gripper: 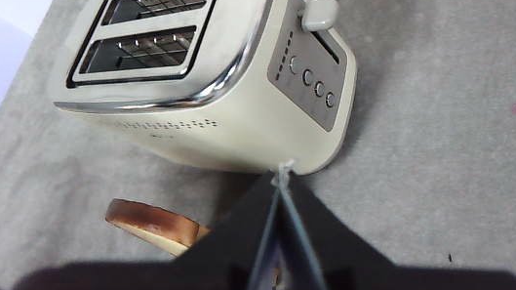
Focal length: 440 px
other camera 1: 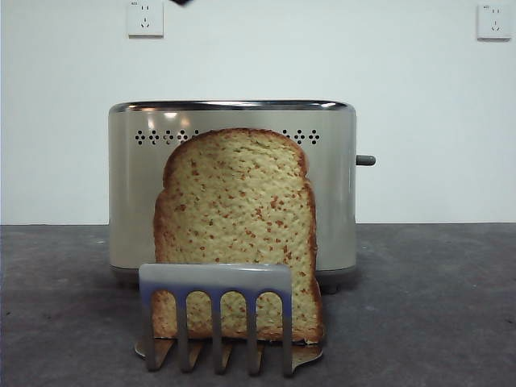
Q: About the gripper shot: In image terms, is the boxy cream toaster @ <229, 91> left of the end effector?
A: yes
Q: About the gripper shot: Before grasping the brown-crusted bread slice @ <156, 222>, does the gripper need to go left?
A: yes
